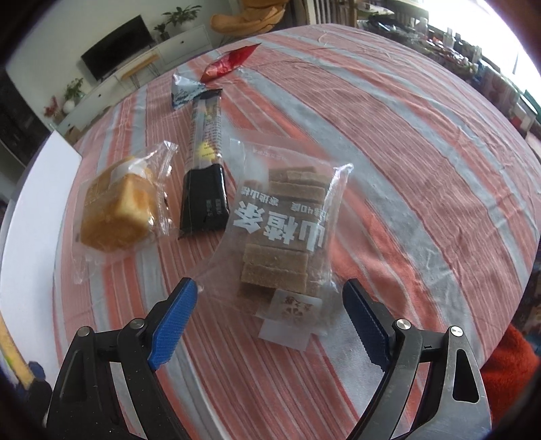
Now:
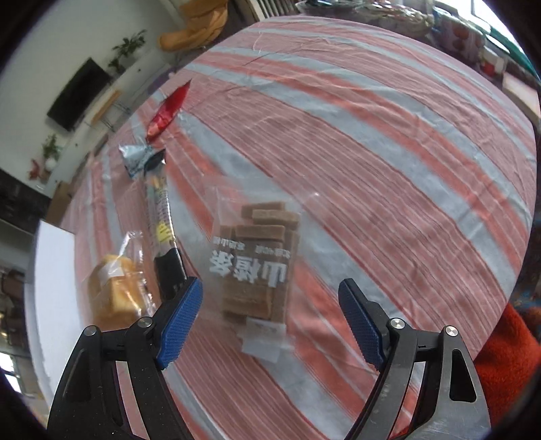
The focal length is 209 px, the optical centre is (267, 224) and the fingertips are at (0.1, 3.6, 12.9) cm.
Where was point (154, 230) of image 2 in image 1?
[197, 145]
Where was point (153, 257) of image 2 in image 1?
[186, 171]
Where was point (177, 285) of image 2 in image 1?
[211, 201]
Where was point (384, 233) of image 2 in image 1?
[437, 198]
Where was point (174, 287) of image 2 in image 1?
[207, 201]
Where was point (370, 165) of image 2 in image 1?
[423, 146]
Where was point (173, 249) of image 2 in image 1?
[216, 165]
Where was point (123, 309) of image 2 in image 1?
[131, 213]
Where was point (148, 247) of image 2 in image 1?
[183, 161]
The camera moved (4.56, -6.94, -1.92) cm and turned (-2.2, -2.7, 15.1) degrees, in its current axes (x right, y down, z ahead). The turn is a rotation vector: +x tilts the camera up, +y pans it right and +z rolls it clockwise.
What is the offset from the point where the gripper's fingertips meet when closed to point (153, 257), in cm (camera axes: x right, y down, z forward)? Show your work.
Same point in image 1: (186, 171)
Lens distortion: too large to triangulate
Estimated depth ≈ 20.7 cm
Right of the camera ≈ -12.9 cm
Down from the camera ≈ 3.8 cm
Offset = (right, down, depth) - fingertips = (-12.9, 3.8, 20.7) - (0.1, 3.6, 12.9) = (-13.0, 0.2, 7.8) cm
If I closed now, would that point be between the fingertips? no
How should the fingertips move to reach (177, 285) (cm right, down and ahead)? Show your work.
Same point in image 1: (211, 201)
Lens distortion: too large to triangulate
Estimated depth ≈ 17.5 cm
Right of the camera ≈ -8.4 cm
Down from the camera ≈ 5.7 cm
Offset = (right, down, depth) - fingertips = (-8.4, 5.7, 17.5) - (0.1, 3.6, 12.9) = (-8.5, 2.1, 4.6) cm
If I closed now, would that point be between the fingertips? no
